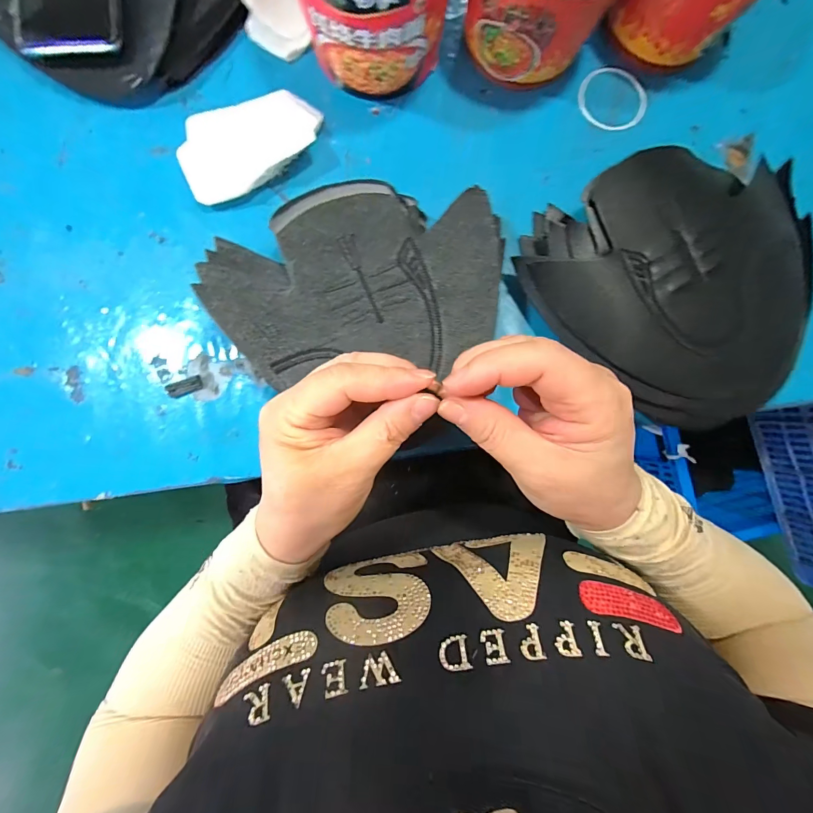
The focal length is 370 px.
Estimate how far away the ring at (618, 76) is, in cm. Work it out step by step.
Edges: (576, 99), (648, 99)
True size ≈ 6.1 cm
Size in pixels = 648 − 576 = 72 px
Distance from the camera = focal length × true size / size in pixels = 370 × 6.1 / 72 = 31.3 cm
